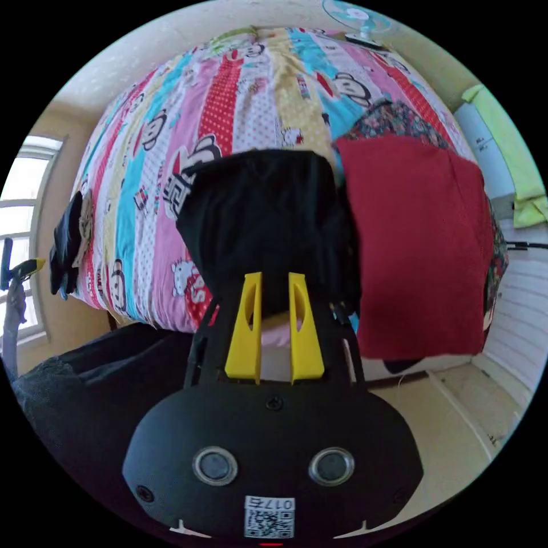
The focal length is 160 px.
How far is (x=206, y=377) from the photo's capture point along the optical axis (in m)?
0.06

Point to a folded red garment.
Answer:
(417, 240)

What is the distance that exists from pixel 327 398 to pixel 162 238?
43.3 cm

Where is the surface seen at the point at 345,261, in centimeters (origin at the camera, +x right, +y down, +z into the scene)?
(9.9, -2.5, 20.5)

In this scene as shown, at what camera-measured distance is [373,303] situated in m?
0.19

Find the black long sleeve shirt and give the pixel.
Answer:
(269, 222)

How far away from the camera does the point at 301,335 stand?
75 millimetres

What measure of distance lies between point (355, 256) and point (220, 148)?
0.36 m

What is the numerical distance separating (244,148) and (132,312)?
0.56m

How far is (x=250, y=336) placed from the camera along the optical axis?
7.4 centimetres

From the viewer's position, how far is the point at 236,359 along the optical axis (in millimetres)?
63

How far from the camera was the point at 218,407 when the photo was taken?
0.135 feet

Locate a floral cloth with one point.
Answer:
(394, 123)

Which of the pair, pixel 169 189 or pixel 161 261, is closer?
pixel 169 189

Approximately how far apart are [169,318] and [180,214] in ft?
0.86

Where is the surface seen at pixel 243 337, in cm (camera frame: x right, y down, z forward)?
(-1.4, 2.8, 7.3)

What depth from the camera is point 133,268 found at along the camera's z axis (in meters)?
0.37

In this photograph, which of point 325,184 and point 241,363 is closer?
point 241,363

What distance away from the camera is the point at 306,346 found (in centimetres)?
6.9

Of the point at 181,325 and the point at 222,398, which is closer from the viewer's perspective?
the point at 222,398
